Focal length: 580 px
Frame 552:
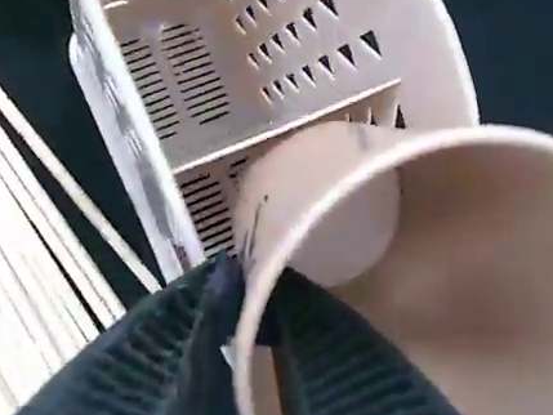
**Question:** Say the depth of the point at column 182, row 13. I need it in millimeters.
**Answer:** 264 millimeters

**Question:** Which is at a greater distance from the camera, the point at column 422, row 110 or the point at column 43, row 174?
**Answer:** The point at column 43, row 174

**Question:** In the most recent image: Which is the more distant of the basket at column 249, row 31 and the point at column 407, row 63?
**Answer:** The basket at column 249, row 31

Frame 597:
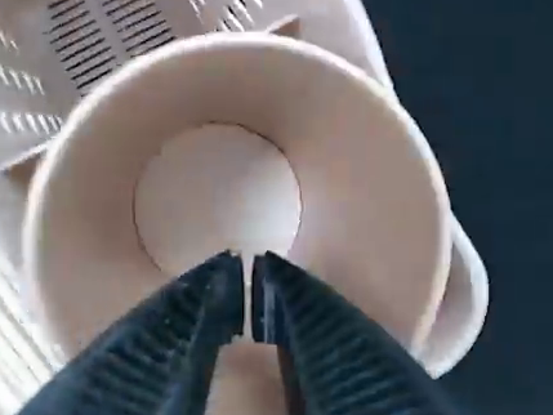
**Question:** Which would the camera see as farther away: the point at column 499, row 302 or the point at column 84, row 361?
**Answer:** The point at column 499, row 302

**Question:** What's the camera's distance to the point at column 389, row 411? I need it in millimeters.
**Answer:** 90 millimeters

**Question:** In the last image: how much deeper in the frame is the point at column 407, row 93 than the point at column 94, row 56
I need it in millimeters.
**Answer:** 39 millimeters

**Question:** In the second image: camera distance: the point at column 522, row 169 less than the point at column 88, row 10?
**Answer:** No

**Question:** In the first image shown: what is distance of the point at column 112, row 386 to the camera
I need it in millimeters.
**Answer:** 95 millimeters

